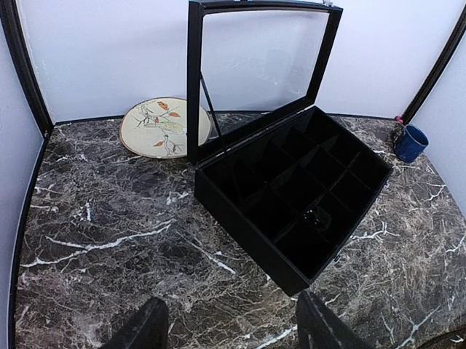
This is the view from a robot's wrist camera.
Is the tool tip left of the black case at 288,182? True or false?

True

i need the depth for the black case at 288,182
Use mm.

The depth is 467 mm.

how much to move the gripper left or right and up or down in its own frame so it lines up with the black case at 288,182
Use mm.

It's 113 mm to the right and 114 mm down.

